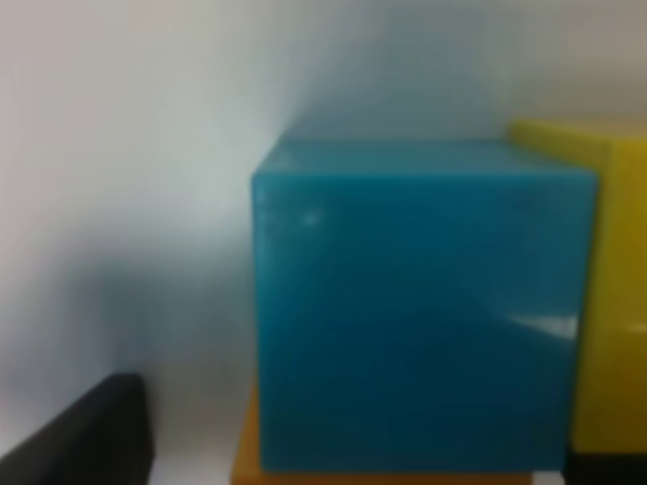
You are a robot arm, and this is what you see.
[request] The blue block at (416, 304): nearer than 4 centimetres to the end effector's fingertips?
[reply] no
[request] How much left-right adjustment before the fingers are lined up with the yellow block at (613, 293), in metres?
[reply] 0.030 metres to the right
